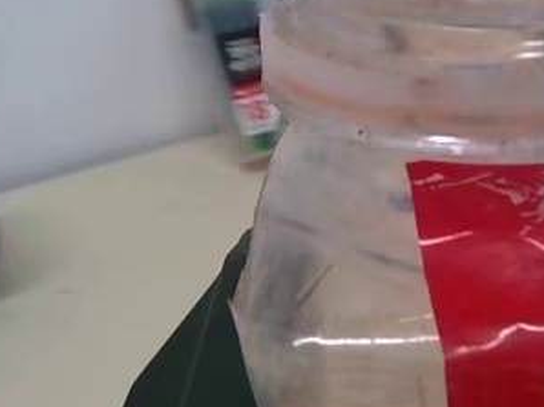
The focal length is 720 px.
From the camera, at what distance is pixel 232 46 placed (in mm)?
518

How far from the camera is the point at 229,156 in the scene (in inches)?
22.20

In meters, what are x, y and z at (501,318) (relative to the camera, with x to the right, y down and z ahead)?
(0.019, 0.010, 0.058)

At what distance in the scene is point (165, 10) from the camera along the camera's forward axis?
0.558m

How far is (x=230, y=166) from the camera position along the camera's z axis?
0.547 m

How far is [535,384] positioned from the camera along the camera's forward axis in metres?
0.056

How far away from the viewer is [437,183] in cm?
6.6

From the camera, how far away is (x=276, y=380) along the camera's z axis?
6.4 cm

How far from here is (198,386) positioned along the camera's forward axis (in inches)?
2.63

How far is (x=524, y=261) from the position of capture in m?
0.061
